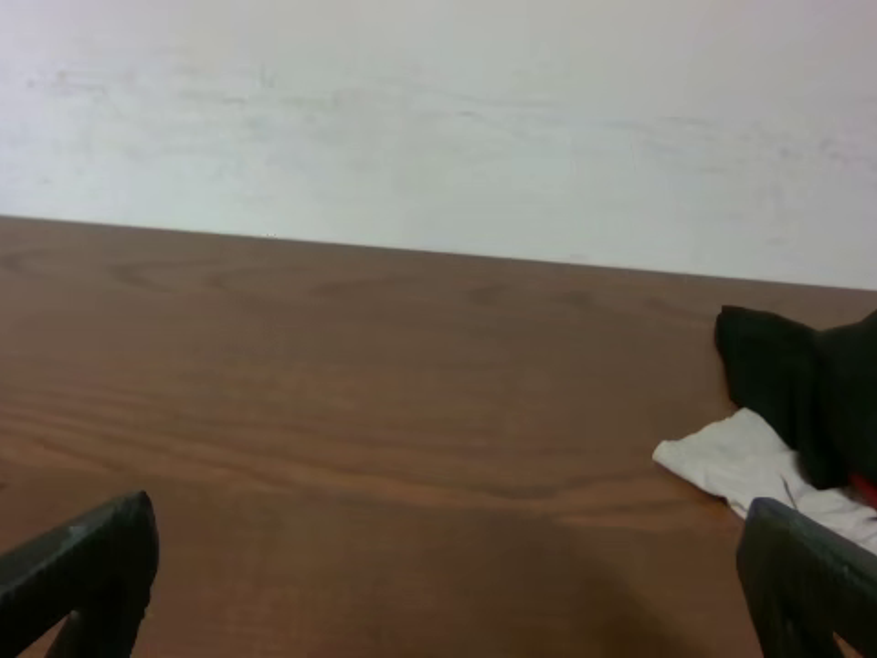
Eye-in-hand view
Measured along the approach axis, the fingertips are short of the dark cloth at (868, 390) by 20.2 centimeters.
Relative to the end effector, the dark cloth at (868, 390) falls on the right.
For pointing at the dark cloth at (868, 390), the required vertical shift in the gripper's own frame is down.
